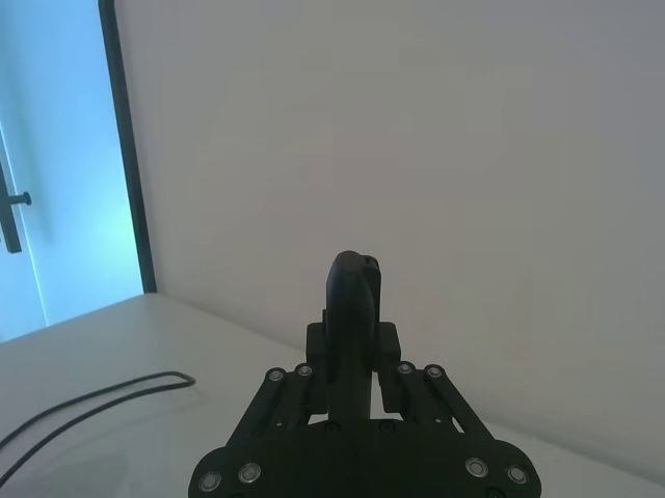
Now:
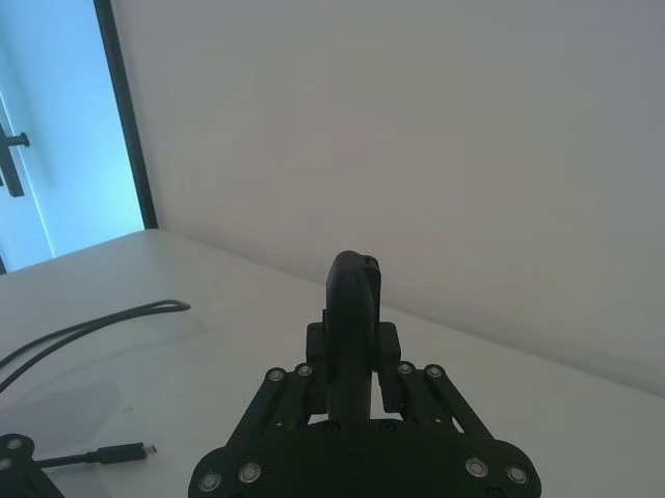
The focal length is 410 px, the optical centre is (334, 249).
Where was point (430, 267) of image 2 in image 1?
[419, 343]
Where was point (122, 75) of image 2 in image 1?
[131, 151]
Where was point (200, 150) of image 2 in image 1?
[203, 223]
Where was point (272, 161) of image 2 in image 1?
[272, 238]
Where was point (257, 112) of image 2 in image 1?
[259, 194]
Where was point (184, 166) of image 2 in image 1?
[187, 236]
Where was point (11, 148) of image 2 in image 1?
[13, 207]
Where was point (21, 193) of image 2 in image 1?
[19, 250]
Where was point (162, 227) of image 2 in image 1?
[161, 292]
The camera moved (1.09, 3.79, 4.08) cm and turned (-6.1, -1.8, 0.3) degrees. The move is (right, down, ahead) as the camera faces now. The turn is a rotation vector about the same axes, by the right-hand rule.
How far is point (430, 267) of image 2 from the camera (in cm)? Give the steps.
Same point in image 1: (419, 343)
Lens distortion: small
Corrected for the turn = (419, 343) rotated by (6.1, 1.8, -0.3) degrees = (431, 298)
Parallax in y = 298 − 267 = 31 px
Pixels from centre = 298 − 249 = 49 px
Depth = (focal length × move down − pixels from centre × move ahead) ÷ parallax = (410 × 3.79 − 49 × 4.08) ÷ 31 = (1553.9 − 199.92) ÷ 31 = 1353.98 ÷ 31 = 43.7 cm
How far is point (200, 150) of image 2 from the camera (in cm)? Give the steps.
Same point in image 1: (203, 223)
Lens distortion: small
Corrected for the turn = (203, 223) rotated by (6.1, 1.8, -0.3) degrees = (215, 180)
Parallax in y = 180 − 150 = 30 px
Pixels from centre = 180 − 249 = -69 px
Depth = (focal length × move down − pixels from centre × move ahead) ÷ parallax = (410 × 3.79 − (-69) × 4.08) ÷ 30 = (1553.9 − (-281.52)) ÷ 30 = 1835.42 ÷ 30 = 61.2 cm
